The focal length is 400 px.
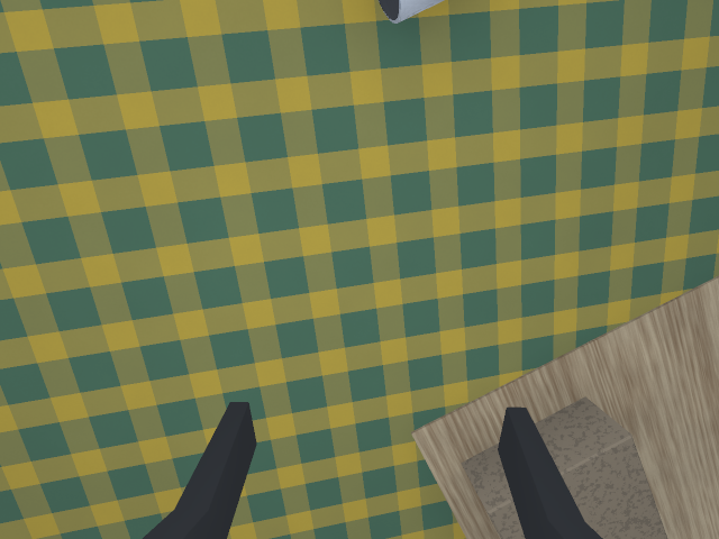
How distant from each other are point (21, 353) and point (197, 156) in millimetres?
113

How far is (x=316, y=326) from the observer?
7.34 inches

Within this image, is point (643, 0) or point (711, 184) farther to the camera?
point (711, 184)

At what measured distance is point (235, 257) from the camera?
0.173 meters

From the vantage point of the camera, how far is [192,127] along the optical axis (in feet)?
0.519

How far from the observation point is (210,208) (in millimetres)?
167

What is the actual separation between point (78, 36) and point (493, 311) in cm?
20.4

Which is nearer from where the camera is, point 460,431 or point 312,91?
point 312,91

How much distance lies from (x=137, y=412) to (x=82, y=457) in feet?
0.112

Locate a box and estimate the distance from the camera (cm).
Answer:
(586, 472), 18.6 cm

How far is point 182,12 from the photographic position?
14.8 centimetres

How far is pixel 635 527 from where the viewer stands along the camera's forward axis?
0.200 meters

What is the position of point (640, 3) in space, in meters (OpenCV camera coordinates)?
(0.119, -0.112, 0.170)

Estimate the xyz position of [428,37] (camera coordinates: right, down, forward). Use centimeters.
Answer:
(2.8, -9.3, 16.2)

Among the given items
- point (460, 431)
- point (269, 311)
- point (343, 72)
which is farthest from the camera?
point (460, 431)

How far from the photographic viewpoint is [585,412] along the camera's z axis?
20.7 centimetres

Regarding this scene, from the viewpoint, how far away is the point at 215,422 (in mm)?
192

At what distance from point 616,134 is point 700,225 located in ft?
0.226
